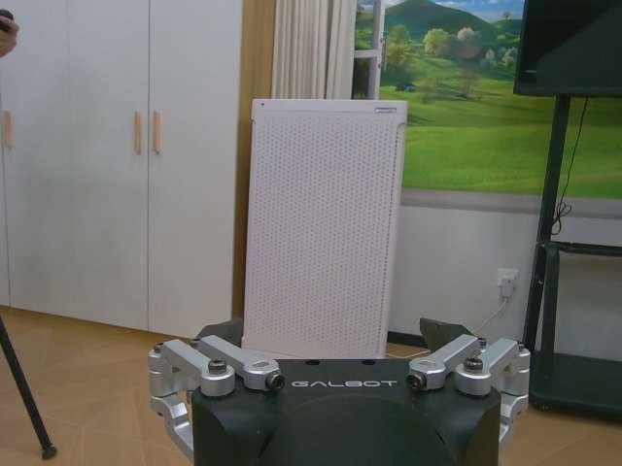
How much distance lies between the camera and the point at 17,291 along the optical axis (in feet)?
4.76

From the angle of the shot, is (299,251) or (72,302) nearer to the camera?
(299,251)

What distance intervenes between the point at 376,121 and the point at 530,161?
2.288 feet

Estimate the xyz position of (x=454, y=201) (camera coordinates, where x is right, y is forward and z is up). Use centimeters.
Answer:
(61.3, 141.4, 11.6)

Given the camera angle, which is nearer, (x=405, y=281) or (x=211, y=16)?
(x=211, y=16)

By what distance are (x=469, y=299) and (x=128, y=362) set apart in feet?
4.33

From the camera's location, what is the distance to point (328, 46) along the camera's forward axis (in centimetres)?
137.0

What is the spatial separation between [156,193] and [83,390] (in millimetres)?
648

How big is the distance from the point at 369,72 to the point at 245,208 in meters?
0.76

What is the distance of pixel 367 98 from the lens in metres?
1.44

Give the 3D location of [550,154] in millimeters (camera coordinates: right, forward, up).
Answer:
(873, 1226, 265)

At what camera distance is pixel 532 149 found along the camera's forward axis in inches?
51.62

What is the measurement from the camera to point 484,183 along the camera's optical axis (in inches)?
54.10

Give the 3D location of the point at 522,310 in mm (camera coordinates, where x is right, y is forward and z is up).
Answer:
(883, 1402, -320)

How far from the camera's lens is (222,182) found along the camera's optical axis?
1.15 meters

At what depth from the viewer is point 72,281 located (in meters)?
1.37

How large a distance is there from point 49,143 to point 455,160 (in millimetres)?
1527

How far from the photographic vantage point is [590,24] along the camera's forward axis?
1.05 metres

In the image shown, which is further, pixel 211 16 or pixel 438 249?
pixel 438 249

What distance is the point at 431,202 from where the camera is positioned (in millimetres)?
1438

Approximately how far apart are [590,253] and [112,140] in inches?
65.46
